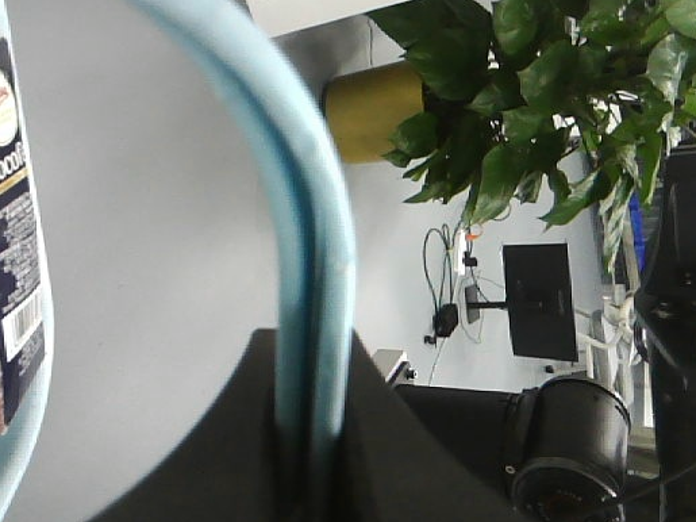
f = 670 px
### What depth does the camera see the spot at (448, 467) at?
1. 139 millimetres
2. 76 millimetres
2

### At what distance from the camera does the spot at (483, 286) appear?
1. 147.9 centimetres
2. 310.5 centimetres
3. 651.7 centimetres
2

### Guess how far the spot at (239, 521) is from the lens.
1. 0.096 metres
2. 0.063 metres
2

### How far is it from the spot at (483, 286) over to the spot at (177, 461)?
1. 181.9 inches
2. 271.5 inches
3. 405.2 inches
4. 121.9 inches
4

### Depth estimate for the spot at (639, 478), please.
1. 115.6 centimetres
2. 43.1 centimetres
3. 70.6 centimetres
2

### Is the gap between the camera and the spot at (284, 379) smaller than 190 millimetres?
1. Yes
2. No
1

